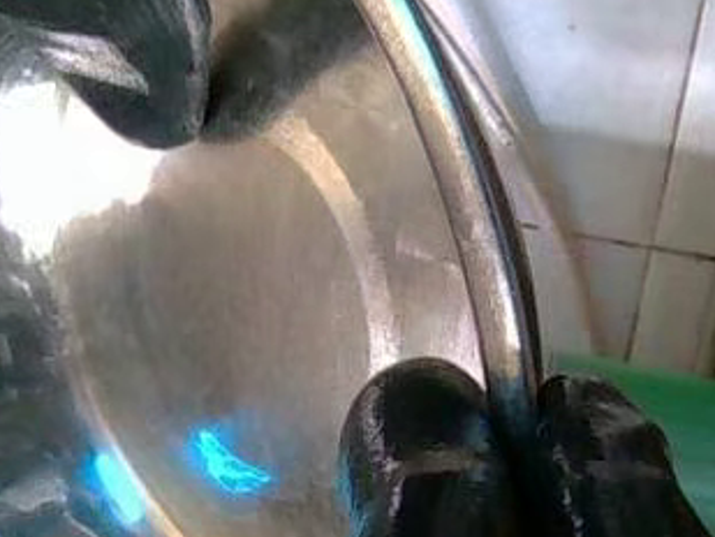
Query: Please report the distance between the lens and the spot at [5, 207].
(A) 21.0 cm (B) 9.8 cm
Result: A
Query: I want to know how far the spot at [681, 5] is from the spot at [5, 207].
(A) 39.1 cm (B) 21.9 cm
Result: A
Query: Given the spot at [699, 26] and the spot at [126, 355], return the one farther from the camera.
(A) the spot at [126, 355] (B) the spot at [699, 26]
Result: B
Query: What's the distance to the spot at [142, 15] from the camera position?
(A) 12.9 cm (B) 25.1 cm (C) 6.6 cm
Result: A
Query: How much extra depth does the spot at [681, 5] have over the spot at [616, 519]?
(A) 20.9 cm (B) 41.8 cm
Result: B
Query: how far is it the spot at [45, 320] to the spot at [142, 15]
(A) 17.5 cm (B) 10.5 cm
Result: B
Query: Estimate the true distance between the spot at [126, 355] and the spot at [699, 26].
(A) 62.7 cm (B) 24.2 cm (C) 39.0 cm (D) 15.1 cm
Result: C
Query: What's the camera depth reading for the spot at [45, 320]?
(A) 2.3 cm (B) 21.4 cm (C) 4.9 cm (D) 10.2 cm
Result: B
